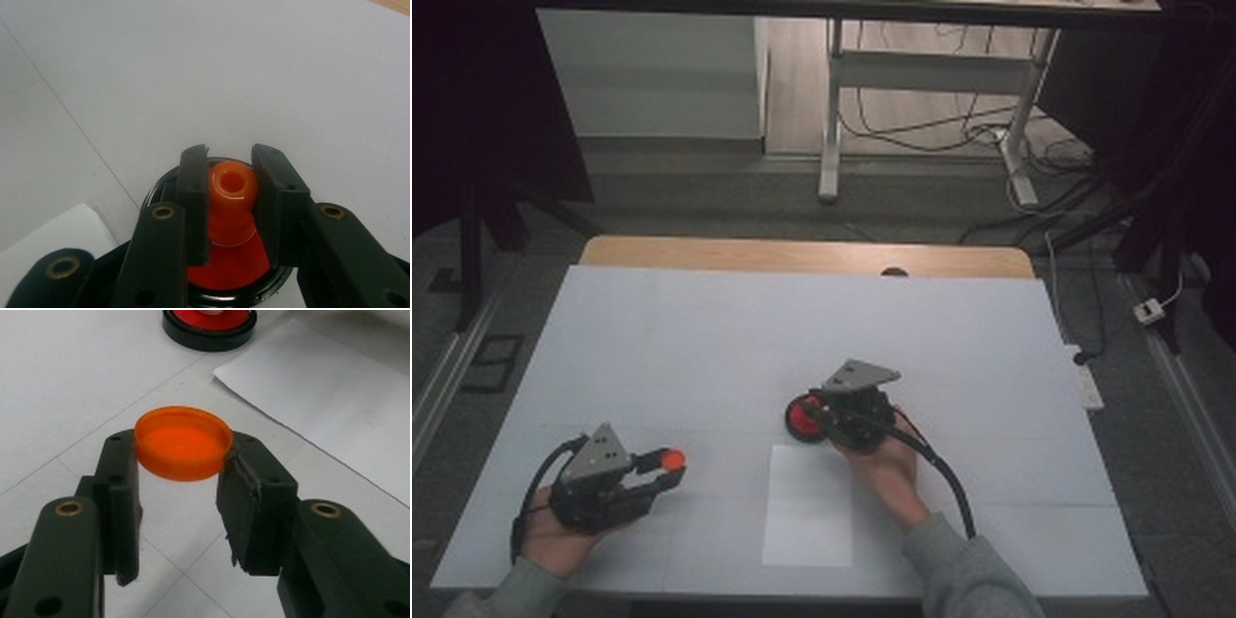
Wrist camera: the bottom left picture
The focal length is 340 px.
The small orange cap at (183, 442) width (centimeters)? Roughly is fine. 3 centimeters
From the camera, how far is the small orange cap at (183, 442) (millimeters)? 110 millimeters
